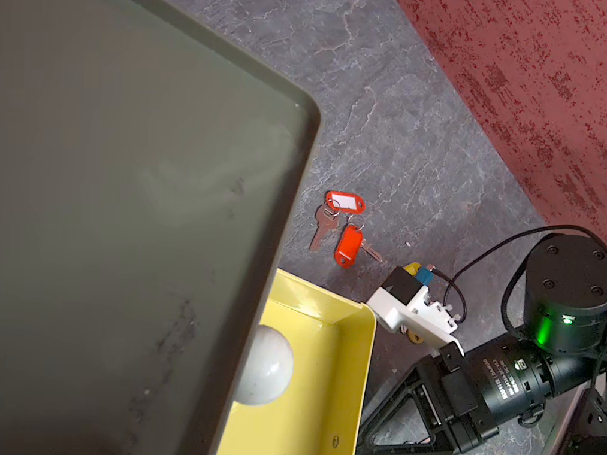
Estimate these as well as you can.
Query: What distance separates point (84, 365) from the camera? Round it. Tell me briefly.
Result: About 11 cm from the camera.
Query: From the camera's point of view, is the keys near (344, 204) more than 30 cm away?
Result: yes
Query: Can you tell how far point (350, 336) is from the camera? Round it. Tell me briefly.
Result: That's 35 cm.
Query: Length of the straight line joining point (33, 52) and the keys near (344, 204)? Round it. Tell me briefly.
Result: Best guess: 32 cm.
